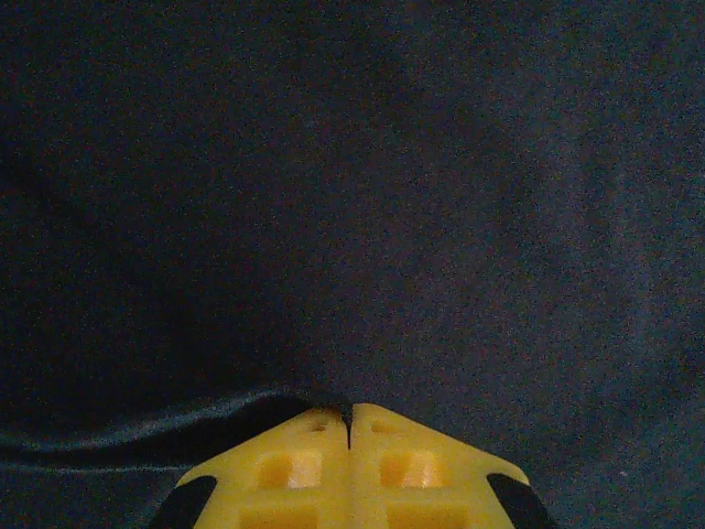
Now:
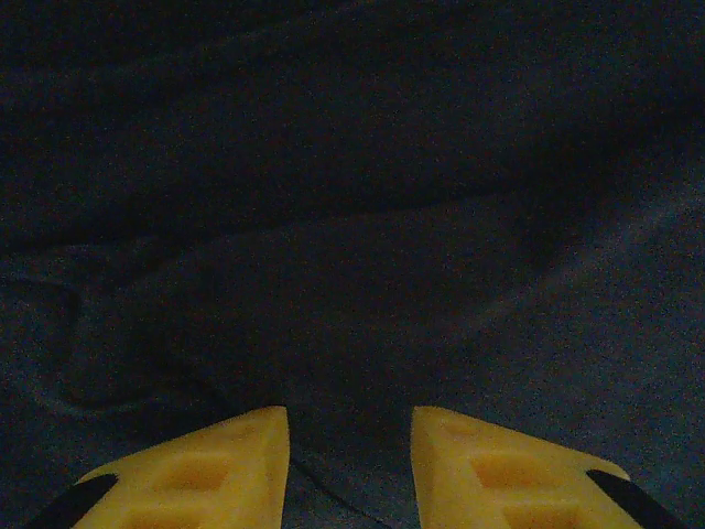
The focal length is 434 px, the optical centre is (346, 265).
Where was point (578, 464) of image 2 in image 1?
on the gripper
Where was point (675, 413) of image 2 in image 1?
[233, 391]
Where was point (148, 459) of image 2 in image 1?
on the gripper
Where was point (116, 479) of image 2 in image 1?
on the gripper
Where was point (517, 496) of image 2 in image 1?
on the gripper
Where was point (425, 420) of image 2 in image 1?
on the gripper
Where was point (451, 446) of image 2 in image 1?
on the gripper
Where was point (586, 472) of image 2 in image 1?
on the gripper
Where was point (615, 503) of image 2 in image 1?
on the gripper
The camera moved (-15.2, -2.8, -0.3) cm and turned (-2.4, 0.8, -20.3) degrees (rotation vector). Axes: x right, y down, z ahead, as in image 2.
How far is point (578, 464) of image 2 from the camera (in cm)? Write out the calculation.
Same point in image 1: it moves with the camera, so can't triangulate
Estimated depth ≈ 6.5 cm
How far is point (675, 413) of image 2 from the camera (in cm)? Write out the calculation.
Same point in image 1: (233, 391)
Lens distortion: small
Without the rotation = (233, 391) rotated by (2.4, -0.8, 20.3) degrees = (194, 325)
Shift in x = 194 − 675 = -481 px
Pixels from centre = 194 − 346 = -152 px
Depth = (focal length × move right − pixels from centre × move ahead) ÷ shift = (434 × (-15.2) − (-152) × (-0.3)) ÷ (-481) = (-6596.8 − 45.6) ÷ (-481) = -6642.4 ÷ (-481) = 13.8 cm
